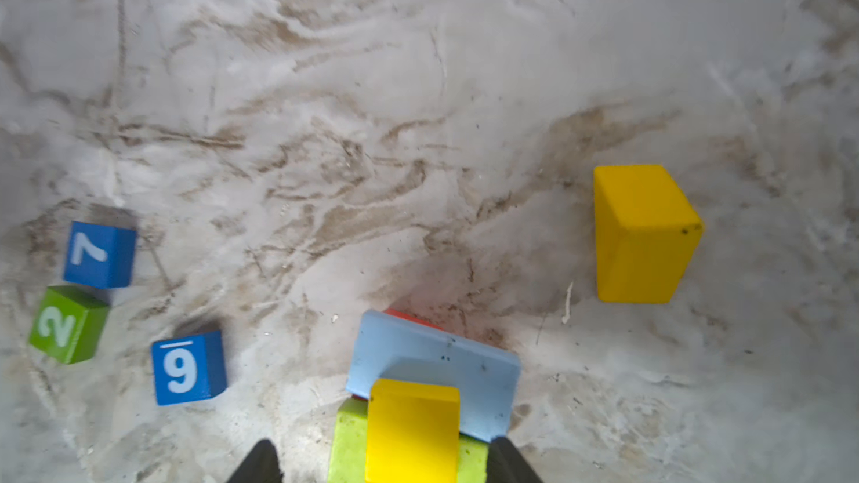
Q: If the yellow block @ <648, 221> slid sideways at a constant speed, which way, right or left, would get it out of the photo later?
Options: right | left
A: left
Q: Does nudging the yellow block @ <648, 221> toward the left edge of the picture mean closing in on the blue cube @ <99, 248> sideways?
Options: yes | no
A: yes
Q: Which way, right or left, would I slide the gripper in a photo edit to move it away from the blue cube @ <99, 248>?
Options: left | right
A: right
